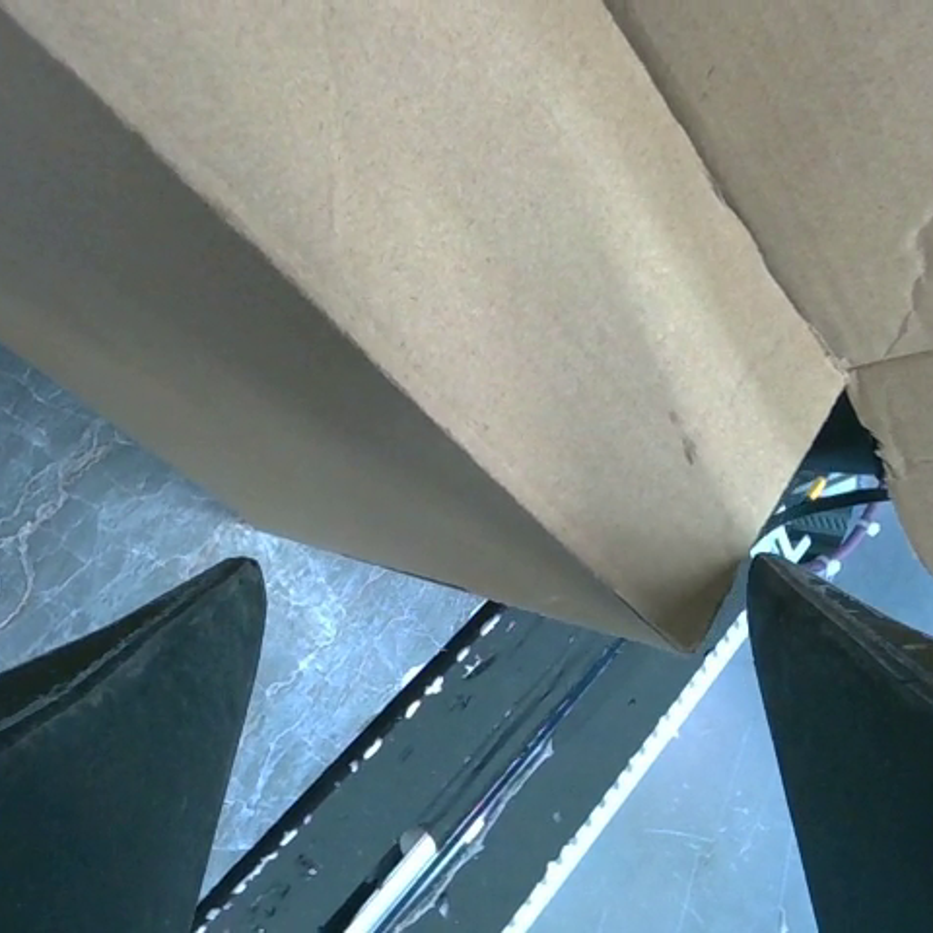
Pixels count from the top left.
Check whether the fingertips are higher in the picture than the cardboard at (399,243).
No.
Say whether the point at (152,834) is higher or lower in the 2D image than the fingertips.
In the 2D image, the point at (152,834) appears lower than the fingertips.
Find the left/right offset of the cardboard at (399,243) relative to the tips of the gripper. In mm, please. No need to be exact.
12 mm to the left, roughly.
